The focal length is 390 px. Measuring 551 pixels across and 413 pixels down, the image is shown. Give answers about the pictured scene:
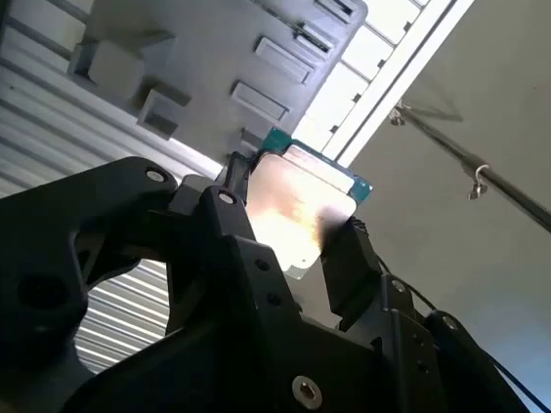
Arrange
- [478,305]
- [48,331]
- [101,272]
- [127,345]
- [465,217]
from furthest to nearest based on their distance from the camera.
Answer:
[478,305]
[465,217]
[127,345]
[101,272]
[48,331]

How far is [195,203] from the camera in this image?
110 mm

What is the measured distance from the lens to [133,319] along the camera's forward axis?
0.539m

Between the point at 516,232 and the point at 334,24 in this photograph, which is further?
the point at 516,232

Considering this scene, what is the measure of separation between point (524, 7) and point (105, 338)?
4.452 ft

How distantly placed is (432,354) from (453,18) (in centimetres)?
37.9

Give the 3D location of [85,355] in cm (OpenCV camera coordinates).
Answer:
(-28.4, 22.3, 57.2)

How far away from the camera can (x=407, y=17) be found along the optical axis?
0.368 metres

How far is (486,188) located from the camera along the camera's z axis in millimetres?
553

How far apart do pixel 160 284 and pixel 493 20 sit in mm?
1195

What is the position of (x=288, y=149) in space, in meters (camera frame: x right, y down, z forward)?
(0.005, -0.019, 0.133)

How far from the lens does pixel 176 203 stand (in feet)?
0.346

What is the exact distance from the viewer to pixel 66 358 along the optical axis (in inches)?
2.43

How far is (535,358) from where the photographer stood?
1.857 meters

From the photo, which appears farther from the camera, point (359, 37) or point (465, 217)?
point (465, 217)

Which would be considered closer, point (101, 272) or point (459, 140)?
point (101, 272)

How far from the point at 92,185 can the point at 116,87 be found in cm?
18.8

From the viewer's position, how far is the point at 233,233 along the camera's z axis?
0.308 feet

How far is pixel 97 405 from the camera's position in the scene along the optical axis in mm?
53

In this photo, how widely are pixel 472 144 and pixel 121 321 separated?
1219mm

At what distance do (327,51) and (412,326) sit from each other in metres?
0.315

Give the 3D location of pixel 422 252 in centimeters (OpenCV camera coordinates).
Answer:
(58.0, 18.1, 150.6)

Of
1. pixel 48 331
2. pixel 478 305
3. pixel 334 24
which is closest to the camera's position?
pixel 48 331
